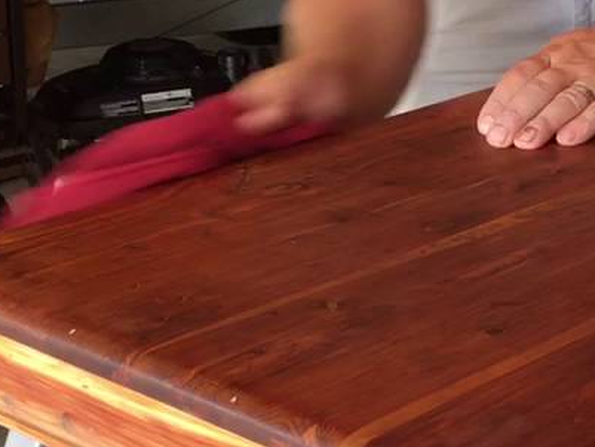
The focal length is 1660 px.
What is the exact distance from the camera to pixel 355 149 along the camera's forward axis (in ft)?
3.71

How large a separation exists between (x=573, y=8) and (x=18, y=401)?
1.15 metres

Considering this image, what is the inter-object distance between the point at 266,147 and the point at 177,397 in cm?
40

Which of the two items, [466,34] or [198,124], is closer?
[198,124]

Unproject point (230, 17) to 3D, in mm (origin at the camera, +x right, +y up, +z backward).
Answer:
(-154, 489, -4043)

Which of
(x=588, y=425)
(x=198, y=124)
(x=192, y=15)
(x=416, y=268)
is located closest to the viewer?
(x=588, y=425)

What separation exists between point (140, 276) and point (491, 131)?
0.32 m

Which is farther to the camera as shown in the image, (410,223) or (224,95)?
(224,95)

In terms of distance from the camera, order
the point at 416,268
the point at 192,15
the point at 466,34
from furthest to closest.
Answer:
the point at 192,15, the point at 466,34, the point at 416,268

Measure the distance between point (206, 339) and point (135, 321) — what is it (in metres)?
0.05

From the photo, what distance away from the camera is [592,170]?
106 centimetres

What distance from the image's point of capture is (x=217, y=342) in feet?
2.66

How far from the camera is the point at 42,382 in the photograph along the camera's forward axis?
86 cm

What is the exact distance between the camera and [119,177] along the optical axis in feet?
3.48

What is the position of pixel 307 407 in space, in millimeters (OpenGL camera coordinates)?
(5, -80, -730)

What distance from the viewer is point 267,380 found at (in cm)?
76

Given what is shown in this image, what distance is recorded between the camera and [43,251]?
0.96 meters

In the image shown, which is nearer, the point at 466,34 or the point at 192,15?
the point at 466,34

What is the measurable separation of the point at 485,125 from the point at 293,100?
14cm

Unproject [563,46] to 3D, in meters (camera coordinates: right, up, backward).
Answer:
(0.19, 0.13, -1.18)

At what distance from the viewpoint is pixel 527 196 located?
1009 mm

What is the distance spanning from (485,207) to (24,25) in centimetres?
229

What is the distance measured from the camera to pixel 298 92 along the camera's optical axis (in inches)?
47.2
